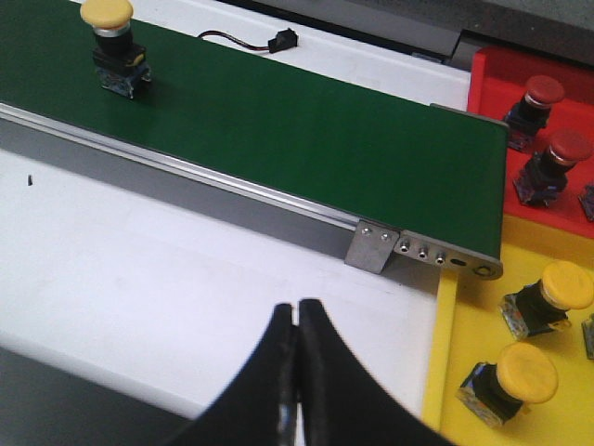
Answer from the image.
Gripper vs the red button at 545,90 in the camera picture: move up or move down to point straight at it? Use a full sentence.
Going by the hand-eye camera, the hand must shift toward the red button at 545,90 up.
What left-right shift would put the TCP in line with the green conveyor belt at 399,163? Use a full sentence.
The left/right gap between the gripper fingers and the green conveyor belt measures 85 millimetres right.
What three-part shift, in the hand's frame, reaches the yellow button at 526,373? Use a full sentence.
Measured from the fingertips in the gripper frame, the yellow button at 526,373 lies 142 millimetres right, 126 millimetres down and 139 millimetres forward.
Looking at the image, is the red button at 545,90 situated on the gripper's left or right? Use a full sentence.
Measured against the claw, the red button at 545,90 lies right.
The yellow tray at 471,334, left of the hand or right of it? Use a full sentence.
To line up with the yellow tray, the gripper must shift right.
